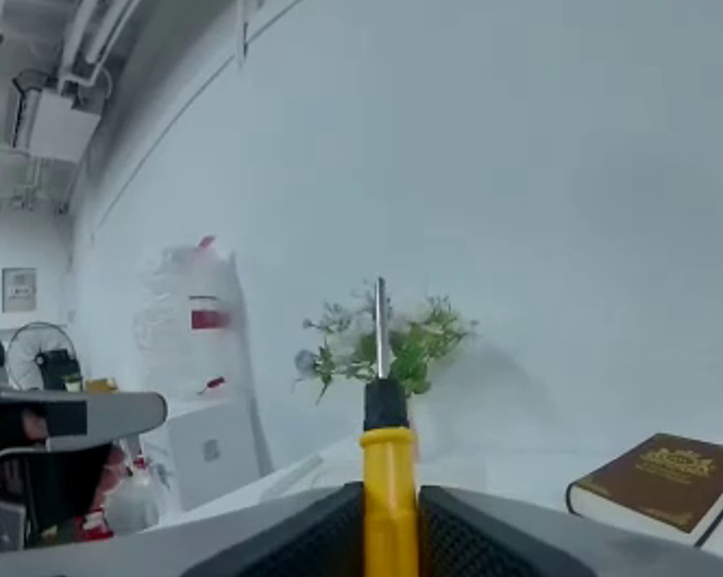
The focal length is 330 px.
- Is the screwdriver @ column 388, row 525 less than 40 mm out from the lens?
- No.
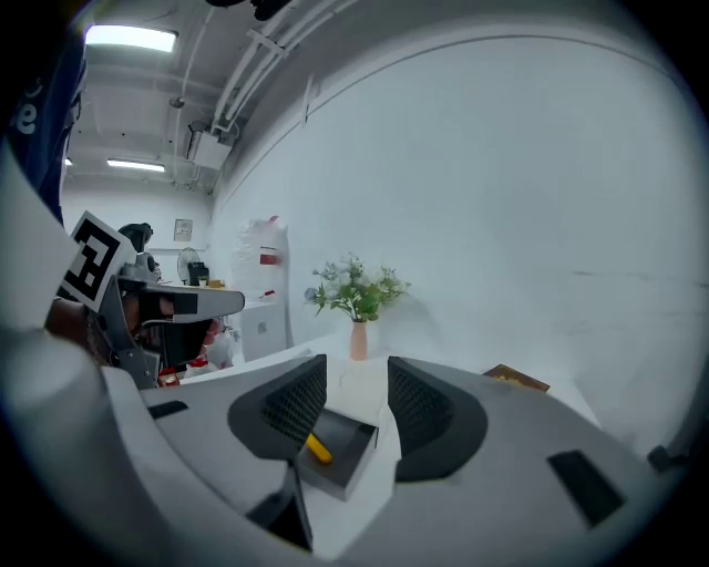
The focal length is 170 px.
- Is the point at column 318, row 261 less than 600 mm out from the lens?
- No.
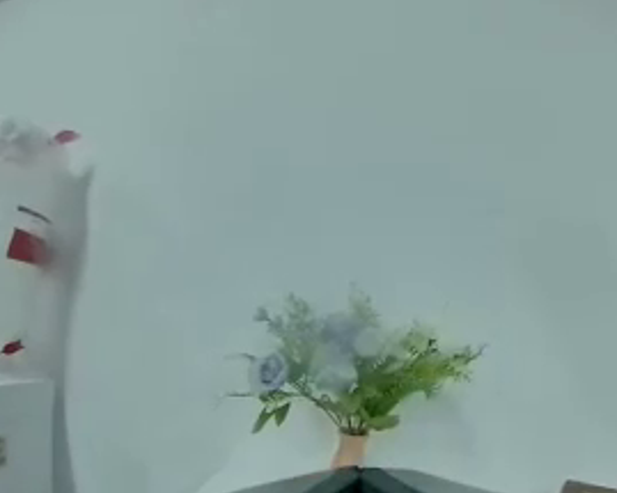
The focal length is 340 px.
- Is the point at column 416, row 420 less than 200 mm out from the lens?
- No.
